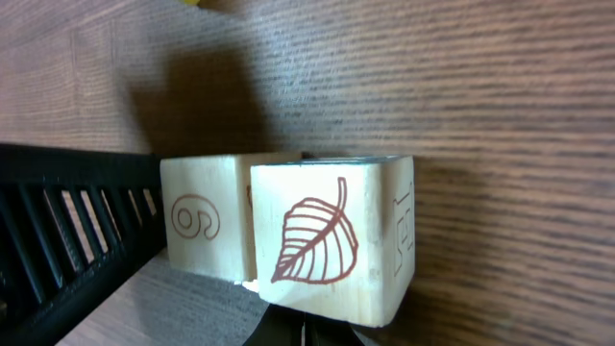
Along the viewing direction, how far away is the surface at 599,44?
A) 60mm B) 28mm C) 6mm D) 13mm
A
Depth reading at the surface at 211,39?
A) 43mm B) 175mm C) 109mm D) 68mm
C
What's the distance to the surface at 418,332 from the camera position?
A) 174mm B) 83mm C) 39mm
B
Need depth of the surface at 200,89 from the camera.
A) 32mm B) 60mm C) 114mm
C
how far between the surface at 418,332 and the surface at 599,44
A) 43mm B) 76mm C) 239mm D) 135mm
B
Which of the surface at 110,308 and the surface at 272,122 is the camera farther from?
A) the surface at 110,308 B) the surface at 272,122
A
